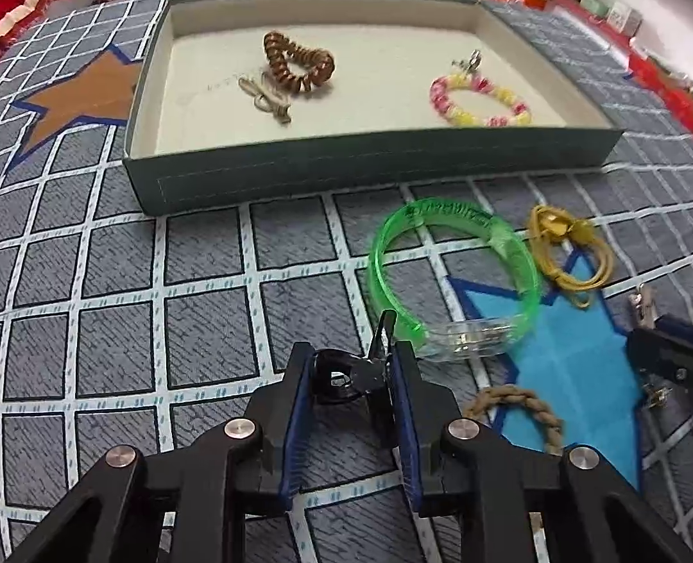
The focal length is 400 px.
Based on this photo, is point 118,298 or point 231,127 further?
point 231,127

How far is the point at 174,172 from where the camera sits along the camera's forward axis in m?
0.15

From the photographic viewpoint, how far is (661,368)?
128 mm

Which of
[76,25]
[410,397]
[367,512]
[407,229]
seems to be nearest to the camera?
[410,397]

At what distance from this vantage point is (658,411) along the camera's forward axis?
138 millimetres

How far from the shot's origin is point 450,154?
0.596 feet

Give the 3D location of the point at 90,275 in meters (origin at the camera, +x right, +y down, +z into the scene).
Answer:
(-0.111, -0.001, 0.146)

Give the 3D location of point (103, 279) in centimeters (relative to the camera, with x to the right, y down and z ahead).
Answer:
(-10.2, 0.1, 14.5)

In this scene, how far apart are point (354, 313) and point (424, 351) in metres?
0.03

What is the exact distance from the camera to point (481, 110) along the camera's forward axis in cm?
23.4

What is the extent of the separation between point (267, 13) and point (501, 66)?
0.673ft

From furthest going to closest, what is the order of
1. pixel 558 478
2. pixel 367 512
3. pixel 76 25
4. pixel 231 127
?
pixel 76 25, pixel 231 127, pixel 367 512, pixel 558 478

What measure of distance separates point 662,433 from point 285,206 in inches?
8.29

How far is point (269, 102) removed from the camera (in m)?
0.21

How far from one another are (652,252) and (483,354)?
15.1 cm

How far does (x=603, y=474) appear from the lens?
0.189 feet

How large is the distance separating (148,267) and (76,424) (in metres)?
0.07

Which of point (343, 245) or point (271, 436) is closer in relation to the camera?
point (271, 436)

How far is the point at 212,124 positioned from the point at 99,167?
6.8 centimetres

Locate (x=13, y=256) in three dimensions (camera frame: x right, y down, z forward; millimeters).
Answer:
(-164, -8, 144)

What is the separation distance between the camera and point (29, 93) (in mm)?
213

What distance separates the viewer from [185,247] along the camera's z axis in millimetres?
159

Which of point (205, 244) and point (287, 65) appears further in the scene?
point (287, 65)
